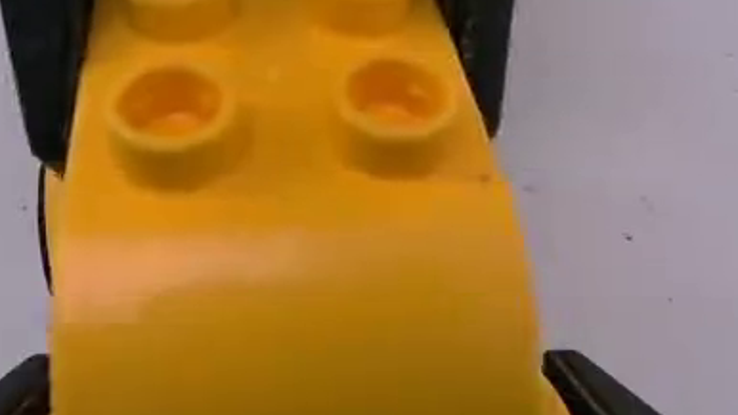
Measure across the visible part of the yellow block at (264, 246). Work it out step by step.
True span: about 3.4 cm
Endpoints: (52, 262), (518, 228)
Span in pixels = sqrt((518 - 52)^2 + (262 - 228)^2) = 467 px
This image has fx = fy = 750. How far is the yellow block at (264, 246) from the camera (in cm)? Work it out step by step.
Distance from the camera = focal length * true span / span in pixels = 750 * 3.4 / 467 = 5.5 cm
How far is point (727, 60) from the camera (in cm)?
15.3
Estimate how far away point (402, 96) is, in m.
0.07
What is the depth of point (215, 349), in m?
0.05
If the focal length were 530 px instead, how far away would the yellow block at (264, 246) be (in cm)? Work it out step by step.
Distance from the camera = focal length * true span / span in pixels = 530 * 3.4 / 467 = 3.9 cm
